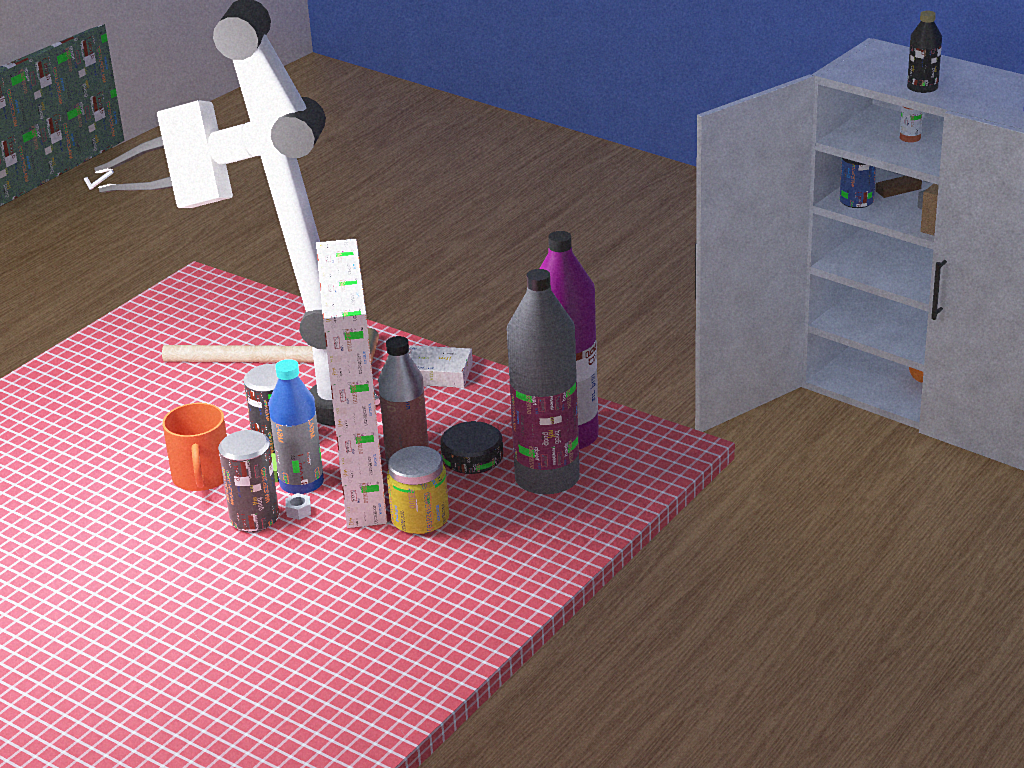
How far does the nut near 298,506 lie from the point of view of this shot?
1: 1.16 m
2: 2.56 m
2: 2.56 m
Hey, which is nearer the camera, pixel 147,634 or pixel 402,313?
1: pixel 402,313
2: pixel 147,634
2: pixel 147,634
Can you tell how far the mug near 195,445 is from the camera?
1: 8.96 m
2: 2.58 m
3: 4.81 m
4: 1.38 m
2: 2.58 m
